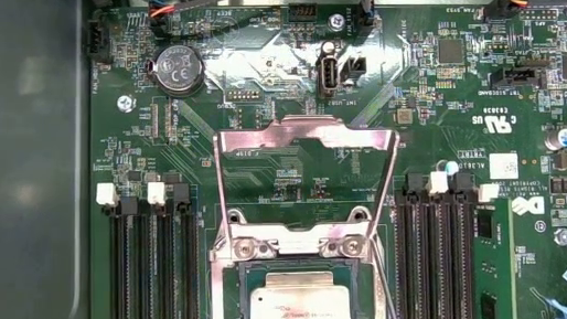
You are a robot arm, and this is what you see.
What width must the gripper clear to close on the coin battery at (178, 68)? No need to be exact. 1 in.
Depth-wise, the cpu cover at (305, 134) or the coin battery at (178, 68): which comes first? The cpu cover.
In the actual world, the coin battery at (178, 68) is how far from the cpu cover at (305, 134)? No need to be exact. 3 in.
